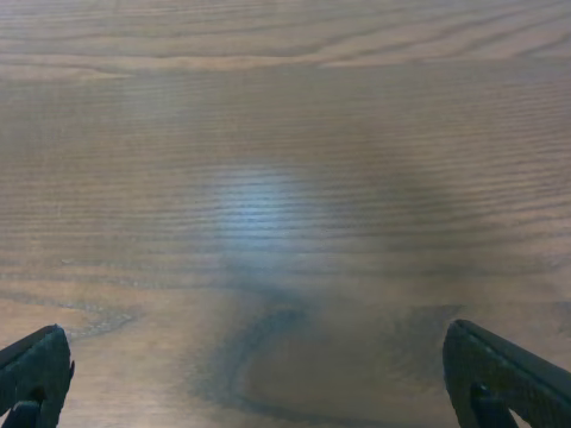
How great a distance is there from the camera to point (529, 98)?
274mm

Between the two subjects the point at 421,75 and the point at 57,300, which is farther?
the point at 421,75

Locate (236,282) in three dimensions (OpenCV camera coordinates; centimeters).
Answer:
(-2.6, 3.5, 19.9)

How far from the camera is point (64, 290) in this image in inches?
7.55

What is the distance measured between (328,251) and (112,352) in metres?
0.120

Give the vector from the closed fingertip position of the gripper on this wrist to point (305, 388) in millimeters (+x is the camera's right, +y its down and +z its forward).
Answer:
(18, 44, 80)

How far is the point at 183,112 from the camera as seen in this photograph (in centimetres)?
25.9

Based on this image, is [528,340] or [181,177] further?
[181,177]

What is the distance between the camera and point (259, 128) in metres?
0.253

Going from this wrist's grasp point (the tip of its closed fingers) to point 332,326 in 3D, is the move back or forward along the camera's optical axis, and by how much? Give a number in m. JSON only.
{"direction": "forward", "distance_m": 0.095}

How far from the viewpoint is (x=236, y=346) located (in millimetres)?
183

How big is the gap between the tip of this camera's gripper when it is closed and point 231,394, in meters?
0.092

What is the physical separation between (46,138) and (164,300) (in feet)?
0.480

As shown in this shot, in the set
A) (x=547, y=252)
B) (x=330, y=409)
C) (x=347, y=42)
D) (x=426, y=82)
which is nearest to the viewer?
(x=330, y=409)

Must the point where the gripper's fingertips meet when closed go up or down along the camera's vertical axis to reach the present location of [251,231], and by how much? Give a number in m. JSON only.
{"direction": "up", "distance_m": 0.025}

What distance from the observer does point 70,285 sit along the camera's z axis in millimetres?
193

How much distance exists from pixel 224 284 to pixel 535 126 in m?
0.221

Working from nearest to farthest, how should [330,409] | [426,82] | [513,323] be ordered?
[330,409], [513,323], [426,82]

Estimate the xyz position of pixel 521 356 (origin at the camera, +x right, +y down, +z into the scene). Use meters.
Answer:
(0.044, 0.027, 0.077)

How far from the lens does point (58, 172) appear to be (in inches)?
9.05

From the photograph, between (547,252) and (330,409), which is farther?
(547,252)

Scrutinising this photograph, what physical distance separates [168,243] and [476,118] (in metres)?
0.212

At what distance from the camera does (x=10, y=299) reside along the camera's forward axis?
18.8cm

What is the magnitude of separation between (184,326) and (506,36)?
0.313 metres

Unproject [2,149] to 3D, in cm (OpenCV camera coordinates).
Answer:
(-18.8, -4.3, 23.9)

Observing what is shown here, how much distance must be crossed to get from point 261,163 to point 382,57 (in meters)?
0.132

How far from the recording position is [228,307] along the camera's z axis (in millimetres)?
192
